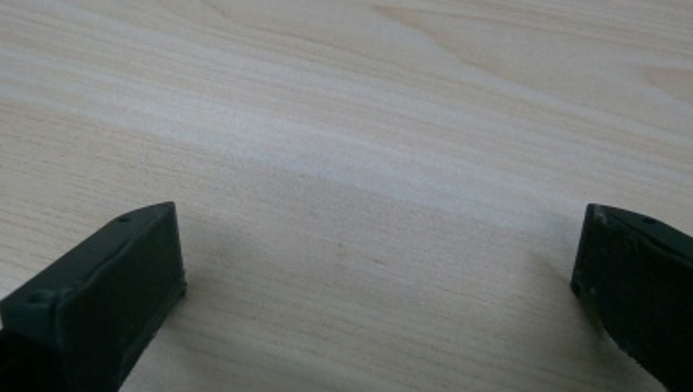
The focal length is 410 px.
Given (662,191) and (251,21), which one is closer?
(662,191)

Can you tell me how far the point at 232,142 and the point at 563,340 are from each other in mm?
98

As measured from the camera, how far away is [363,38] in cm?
13.5

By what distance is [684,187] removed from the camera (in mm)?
112

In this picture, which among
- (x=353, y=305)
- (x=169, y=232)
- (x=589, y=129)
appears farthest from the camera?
(x=589, y=129)

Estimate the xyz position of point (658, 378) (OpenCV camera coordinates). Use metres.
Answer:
(0.053, 0.031, 0.069)

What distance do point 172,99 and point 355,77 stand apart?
0.057 m

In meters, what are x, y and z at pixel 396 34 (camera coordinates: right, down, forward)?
(0.017, -0.054, 0.135)

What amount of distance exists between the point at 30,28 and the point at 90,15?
20mm

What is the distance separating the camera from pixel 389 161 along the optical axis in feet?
0.373

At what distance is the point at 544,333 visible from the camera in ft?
0.310

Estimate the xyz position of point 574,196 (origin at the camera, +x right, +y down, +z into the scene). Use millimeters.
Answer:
(61, 0, 110)

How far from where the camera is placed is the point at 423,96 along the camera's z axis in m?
0.124

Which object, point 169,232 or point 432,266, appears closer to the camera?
point 169,232

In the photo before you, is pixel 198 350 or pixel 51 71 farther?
pixel 51 71

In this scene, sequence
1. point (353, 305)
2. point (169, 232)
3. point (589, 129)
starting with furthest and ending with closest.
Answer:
point (589, 129), point (353, 305), point (169, 232)

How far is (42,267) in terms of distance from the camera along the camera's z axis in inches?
3.89

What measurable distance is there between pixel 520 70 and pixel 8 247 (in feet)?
0.503

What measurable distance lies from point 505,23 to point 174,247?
0.127 meters

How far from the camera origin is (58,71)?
12.6cm

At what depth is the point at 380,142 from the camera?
116mm

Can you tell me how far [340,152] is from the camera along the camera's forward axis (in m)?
0.115

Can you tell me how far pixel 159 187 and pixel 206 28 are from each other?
0.061m
